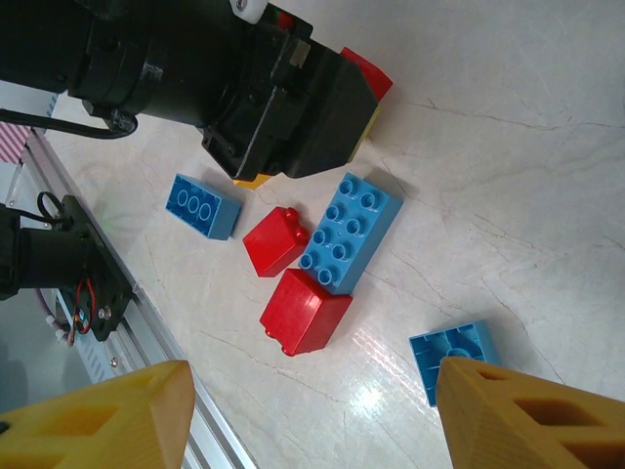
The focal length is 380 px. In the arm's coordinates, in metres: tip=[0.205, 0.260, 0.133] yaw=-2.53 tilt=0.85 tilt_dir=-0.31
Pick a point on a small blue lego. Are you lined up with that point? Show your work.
Small blue lego: pixel (447, 349)
Spot straight below the gripper: (443, 342)
Error right in the image ≈ 0.000 m
Error up in the image ≈ -0.004 m
Image right, in the arm's axes = (cos(yaw), sin(yaw)) = (cos(-2.53), sin(-2.53)) = (-0.819, -0.574)
Image up, in the arm's axes = (-sin(yaw), cos(yaw)) = (0.574, -0.819)
Move = error right · image right + error up · image up = 0.000 · (-0.819, -0.574) + (-0.004) · (0.574, -0.819) = (-0.002, 0.003) m
Goal = tip + move = (0.205, 0.260) + (-0.002, 0.003) = (0.203, 0.263) m
Distance to move = √((-0.002)² + 0.003²) = 0.004 m
Lined up (within 0.02 m)? 0.004 < 0.02, so yes
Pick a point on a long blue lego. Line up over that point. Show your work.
Long blue lego: pixel (349, 233)
Spot straight below the gripper: (443, 342)
Error right in the image ≈ -0.045 m
Error up in the image ≈ 0.056 m
Image right, in the arm's axes = (cos(yaw), sin(yaw)) = (cos(-2.53), sin(-2.53)) = (-0.819, -0.574)
Image up, in the arm's axes = (-sin(yaw), cos(yaw)) = (0.574, -0.819)
Move = error right · image right + error up · image up = -0.045 · (-0.819, -0.574) + 0.056 · (0.574, -0.819) = (0.069, -0.020) m
Goal = tip + move = (0.205, 0.260) + (0.069, -0.020) = (0.274, 0.240) m
Distance to move = √(0.069² + (-0.020)²) = 0.072 m
Lined up before the move (within 0.02 m)? 0.072 ≥ 0.02, so no
